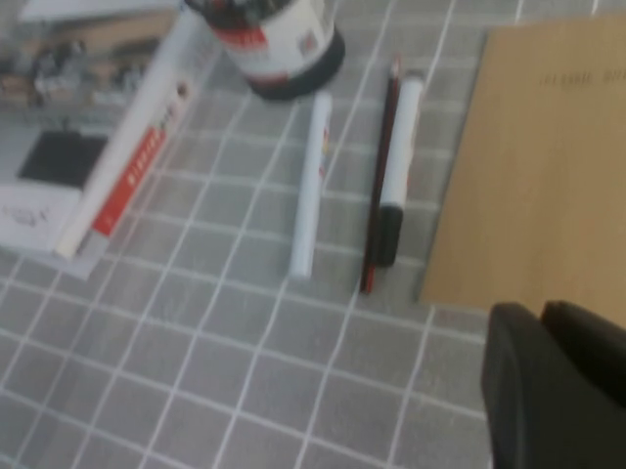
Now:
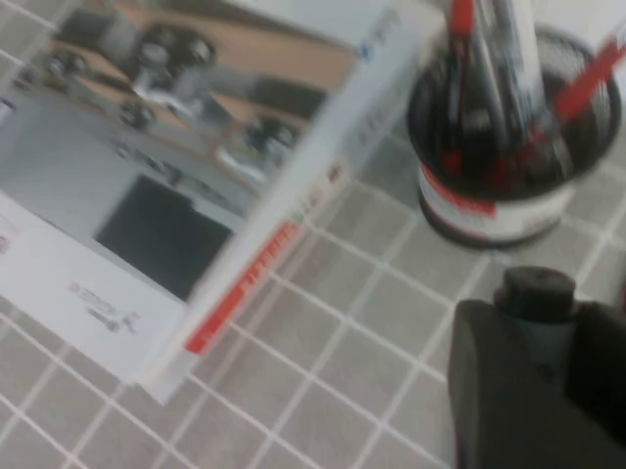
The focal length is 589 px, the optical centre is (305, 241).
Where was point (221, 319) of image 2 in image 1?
[119, 208]
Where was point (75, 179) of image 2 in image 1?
[0, 152]
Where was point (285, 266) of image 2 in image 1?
[161, 163]
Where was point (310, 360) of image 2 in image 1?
[187, 211]
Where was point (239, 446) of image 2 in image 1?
[143, 284]
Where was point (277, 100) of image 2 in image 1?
[130, 52]
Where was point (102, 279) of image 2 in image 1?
[23, 201]
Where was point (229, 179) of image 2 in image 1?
[104, 110]
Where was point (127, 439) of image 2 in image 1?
[63, 312]
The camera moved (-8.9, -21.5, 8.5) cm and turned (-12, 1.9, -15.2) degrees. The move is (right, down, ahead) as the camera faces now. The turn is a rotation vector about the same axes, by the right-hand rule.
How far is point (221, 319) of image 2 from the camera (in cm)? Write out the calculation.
In image 1: (119, 208)
Lens distortion: small
Without the rotation = (119, 208) rotated by (12, -1.9, 15.2) degrees = (122, 27)
Disparity in y = 27 − 319 = -292 px
Pixels from centre = 27 − 241 = -214 px
Depth = (focal length × move down − pixels from centre × move ahead) ÷ disparity = (589 × (-21.5) − (-214) × 8.5) ÷ (-292) = (-12663.5 − (-1819)) ÷ (-292) = -10844.5 ÷ (-292) = 37.1 cm
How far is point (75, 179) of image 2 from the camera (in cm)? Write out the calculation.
In image 1: (0, 152)
Lens distortion: small
Without the rotation = (0, 152) rotated by (12, -1.9, 15.2) degrees = (6, -71)
Disparity in y = -71 − 179 = -250 px
Pixels from centre = -71 − 241 = -312 px
Depth = (focal length × move down − pixels from centre × move ahead) ÷ disparity = (589 × (-21.5) − (-312) × 8.5) ÷ (-250) = (-12663.5 − (-2652)) ÷ (-250) = -10011.5 ÷ (-250) = 40.0 cm
